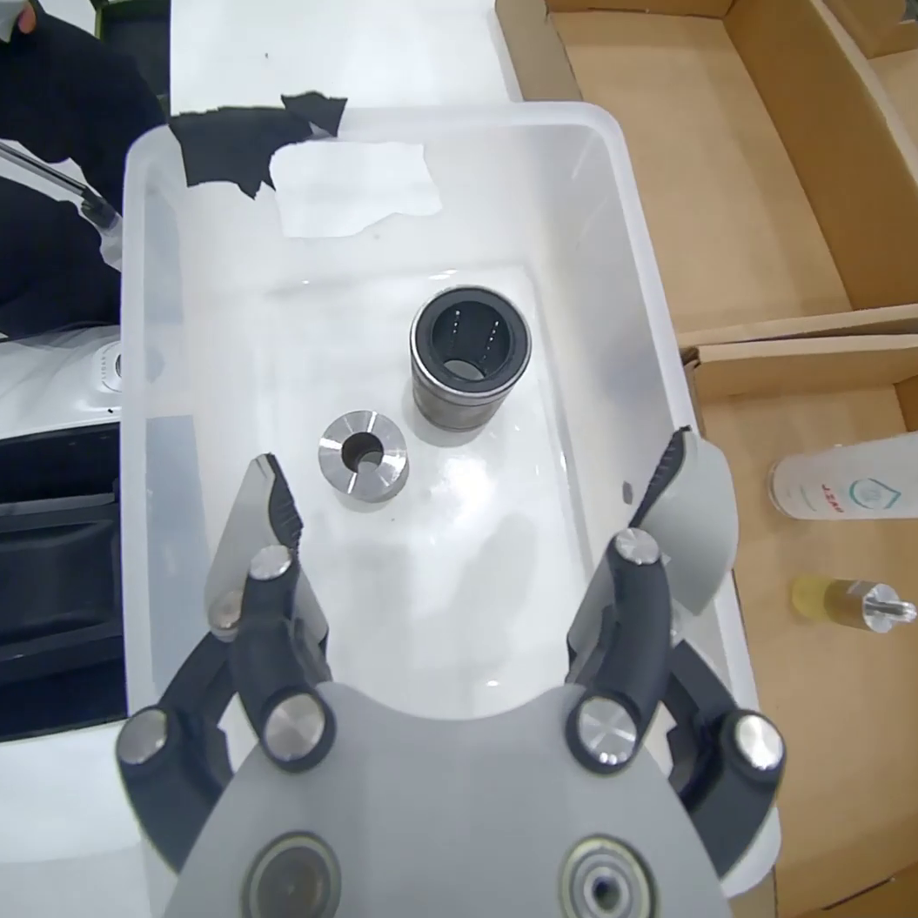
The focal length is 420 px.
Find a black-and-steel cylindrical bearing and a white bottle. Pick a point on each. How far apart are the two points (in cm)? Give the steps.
Black-and-steel cylindrical bearing: at (467, 356), depth ≈ 21.8 cm
White bottle: at (891, 475), depth ≈ 17.3 cm
Gap across the image ≈ 20.0 cm
Depth gap = 21.8 − 17.3 = 4.5 cm
Total distance = √(gap across the image² + depth gap²) = √(20.0² + 4.5²) = 20.5 cm
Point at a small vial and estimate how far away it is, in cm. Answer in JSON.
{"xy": [849, 604], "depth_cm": 20.0}
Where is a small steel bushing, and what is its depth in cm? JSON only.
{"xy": [361, 452], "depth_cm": 19.3}
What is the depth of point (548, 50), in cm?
23.0
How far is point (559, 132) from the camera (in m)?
0.175
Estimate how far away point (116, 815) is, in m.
0.378
